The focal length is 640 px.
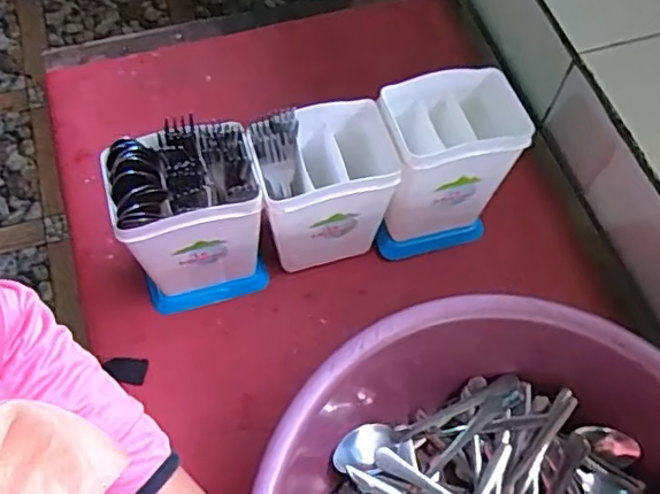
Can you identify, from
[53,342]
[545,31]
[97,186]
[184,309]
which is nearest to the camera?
[53,342]

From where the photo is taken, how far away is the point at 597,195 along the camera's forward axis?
28.04 inches

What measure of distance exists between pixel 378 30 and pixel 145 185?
1.563 ft

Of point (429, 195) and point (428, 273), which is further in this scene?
point (428, 273)

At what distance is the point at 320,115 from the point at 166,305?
0.240 meters

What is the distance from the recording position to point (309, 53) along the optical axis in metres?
0.841

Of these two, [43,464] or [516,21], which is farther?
[516,21]

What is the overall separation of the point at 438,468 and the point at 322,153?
1.014ft

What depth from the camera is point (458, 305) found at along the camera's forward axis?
0.534 m

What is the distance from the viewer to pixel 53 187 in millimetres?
1500

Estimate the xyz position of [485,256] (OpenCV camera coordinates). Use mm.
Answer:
(172, 11, 707)

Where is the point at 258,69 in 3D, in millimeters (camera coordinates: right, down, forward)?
(-92, -227, 819)

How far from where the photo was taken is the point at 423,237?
0.677 m

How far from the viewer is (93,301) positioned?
65.1cm

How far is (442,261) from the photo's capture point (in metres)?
0.693

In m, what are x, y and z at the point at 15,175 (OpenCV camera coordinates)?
(-0.733, -0.168, 1.497)

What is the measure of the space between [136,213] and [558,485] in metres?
0.420

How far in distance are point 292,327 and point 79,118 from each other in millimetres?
369

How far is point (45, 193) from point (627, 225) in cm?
126.8

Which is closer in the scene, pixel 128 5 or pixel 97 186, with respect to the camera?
pixel 97 186

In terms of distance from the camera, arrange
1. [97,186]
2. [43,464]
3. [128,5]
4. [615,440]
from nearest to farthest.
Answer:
[43,464] < [615,440] < [97,186] < [128,5]

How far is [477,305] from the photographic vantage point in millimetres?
535

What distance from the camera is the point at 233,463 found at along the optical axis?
57.2 cm
